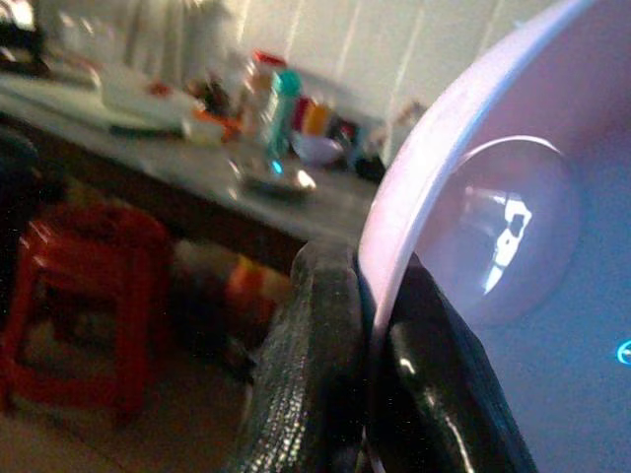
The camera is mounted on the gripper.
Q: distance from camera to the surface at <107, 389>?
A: 0.915 m
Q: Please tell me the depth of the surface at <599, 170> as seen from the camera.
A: 0.133 m
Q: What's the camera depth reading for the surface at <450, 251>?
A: 0.135 m
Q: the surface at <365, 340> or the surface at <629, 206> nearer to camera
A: the surface at <365, 340>
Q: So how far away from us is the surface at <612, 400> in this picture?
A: 0.141 m
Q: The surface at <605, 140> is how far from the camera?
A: 0.127 m
